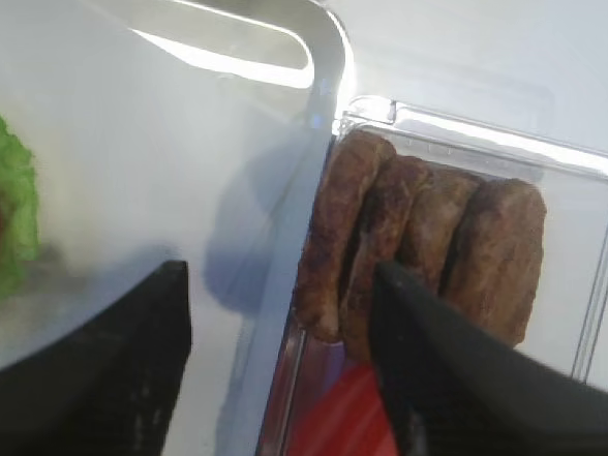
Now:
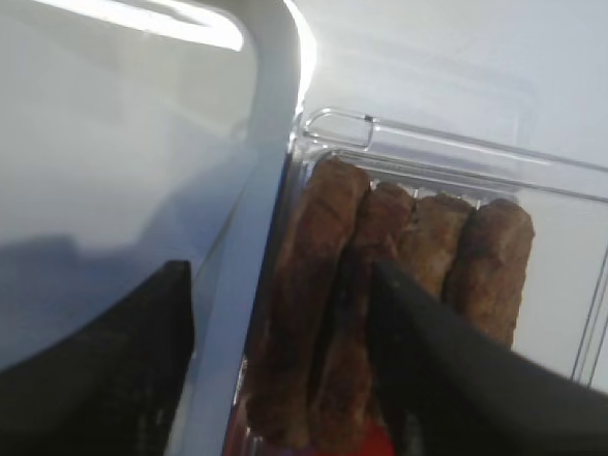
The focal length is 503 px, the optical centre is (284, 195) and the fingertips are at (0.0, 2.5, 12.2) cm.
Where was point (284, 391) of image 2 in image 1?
[319, 281]
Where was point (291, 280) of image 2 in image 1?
[326, 201]
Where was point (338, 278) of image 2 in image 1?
[363, 209]
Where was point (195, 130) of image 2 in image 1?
[265, 118]
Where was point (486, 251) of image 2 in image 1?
[489, 207]
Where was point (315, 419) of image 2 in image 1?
[344, 315]
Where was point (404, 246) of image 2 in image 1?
[420, 199]
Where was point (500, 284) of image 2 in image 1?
[500, 233]
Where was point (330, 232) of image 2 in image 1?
[356, 170]
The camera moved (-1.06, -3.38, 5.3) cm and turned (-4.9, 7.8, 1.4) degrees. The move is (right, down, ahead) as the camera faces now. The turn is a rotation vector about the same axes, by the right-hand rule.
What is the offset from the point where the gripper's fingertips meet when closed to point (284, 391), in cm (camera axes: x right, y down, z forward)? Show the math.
Match in image 1: (319, 281)
Lens distortion: small
Corrected for the turn = (319, 281) rotated by (4.9, -7.8, -1.4) degrees = (252, 237)
Shift in y = 237 - 391 = -154 px
Pixels from centre = 237 - 195 = 42 px
Depth = (focal length * move down - pixels from centre * move ahead) / shift = (503 * (-3.38) - 42 * 5.3) / (-154) = (-1700.14 - 222.6) / (-154) = -1922.74 / (-154) = 12.5 cm
Right of the camera = (x - centre x) * depth / focal length = (284 - 284) * 12.5 / 503 = 0.0 cm
Down from the camera = (y - centre y) * depth / focal length = (391 - 195) * 12.5 / 503 = 4.9 cm
Offset = (right, down, depth) - fingertips = (0.0, 4.9, 12.5) - (0.0, 2.5, 12.2) = (0.0, 2.4, 0.3) cm
Between the fingers? no
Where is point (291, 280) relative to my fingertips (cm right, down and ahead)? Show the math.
Match in image 1: (326, 201)
Lens distortion: small
Corrected for the turn = (326, 201) rotated by (4.9, -7.8, -1.4) degrees = (257, 158)
Shift in y = 158 - 280 = -122 px
Pixels from centre = 158 - 195 = -37 px
Depth = (focal length * move down - pixels from centre * move ahead) / shift = (503 * (-3.38) - (-37) * 5.3) / (-122) = (-1700.14 - (-196.1)) / (-122) = -1504.04 / (-122) = 12.3 cm
Right of the camera = (x - centre x) * depth / focal length = (291 - 284) * 12.3 / 503 = 0.2 cm
Down from the camera = (y - centre y) * depth / focal length = (280 - 195) * 12.3 / 503 = 2.1 cm
Offset = (right, down, depth) - fingertips = (0.2, 2.1, 12.3) - (0.0, 2.5, 12.2) = (0.2, -0.4, 0.1) cm
Between the fingers? yes
